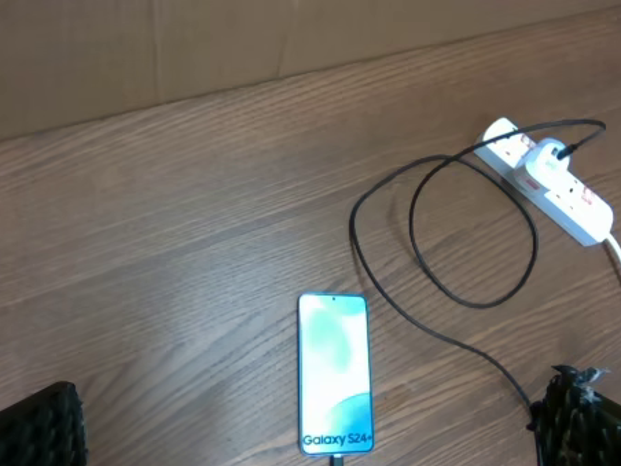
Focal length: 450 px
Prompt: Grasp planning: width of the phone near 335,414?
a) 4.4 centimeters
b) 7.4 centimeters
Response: b) 7.4 centimeters

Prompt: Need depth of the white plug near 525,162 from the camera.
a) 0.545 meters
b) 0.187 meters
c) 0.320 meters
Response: a) 0.545 meters

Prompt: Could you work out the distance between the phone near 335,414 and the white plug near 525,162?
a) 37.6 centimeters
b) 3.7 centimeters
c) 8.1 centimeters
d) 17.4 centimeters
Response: a) 37.6 centimeters

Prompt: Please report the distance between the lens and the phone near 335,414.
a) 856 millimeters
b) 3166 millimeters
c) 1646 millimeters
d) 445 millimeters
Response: d) 445 millimeters

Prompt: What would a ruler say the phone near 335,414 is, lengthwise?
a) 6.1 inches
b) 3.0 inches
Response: a) 6.1 inches

